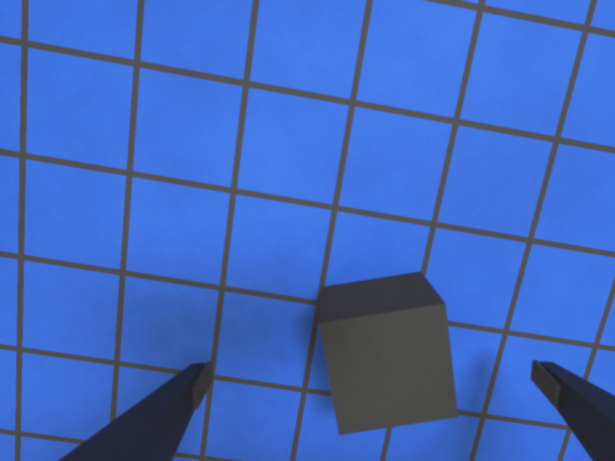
(1) does the gripper need to shift left to line up with the point at (451, 1)
Yes or no?
Solution: No.
(2) In the direction the gripper is pointing, how far off is the point at (451, 1)?
Solution: 0.033 m.
(3) Where's the cube relative to you, gripper frame, all three ways?
Solution: Right: 0.004 m; up: 0.006 m; back: 0.003 m.
(4) I need the distance between the fingertips and the point at (83, 334).
Solution: 0.103 m.
(5) How far ahead of the fingertips, in the direction they point, is the point at (537, 329)?
Solution: 0.033 m.
(6) L/R offset to the point at (537, 329) from the tips?
Solution: Right: 0.061 m.
